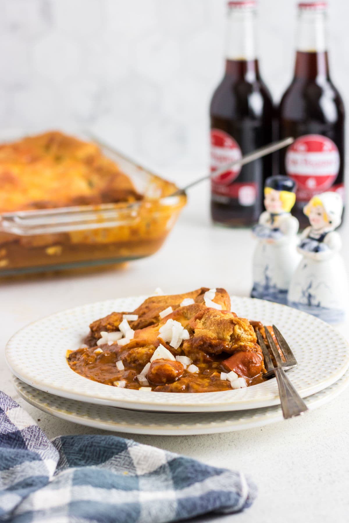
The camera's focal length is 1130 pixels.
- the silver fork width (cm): 2.4
